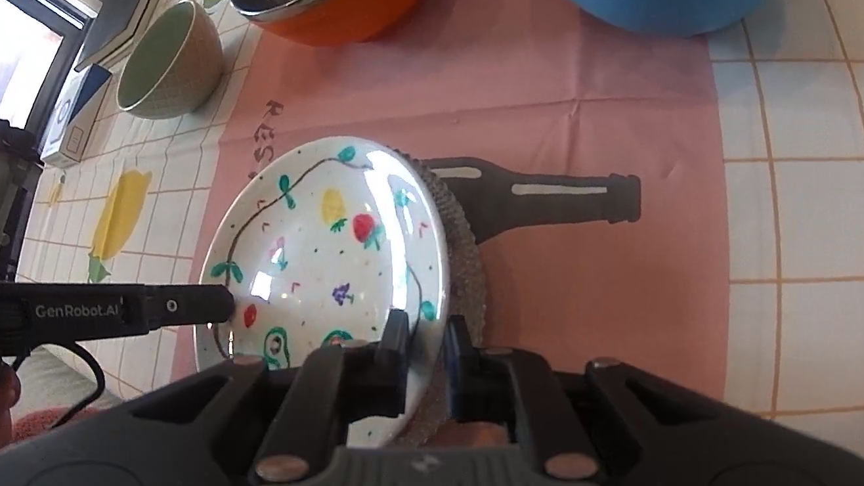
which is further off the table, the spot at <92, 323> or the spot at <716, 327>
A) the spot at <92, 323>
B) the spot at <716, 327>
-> A
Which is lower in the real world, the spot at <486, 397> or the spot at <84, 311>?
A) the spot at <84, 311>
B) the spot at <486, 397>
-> B
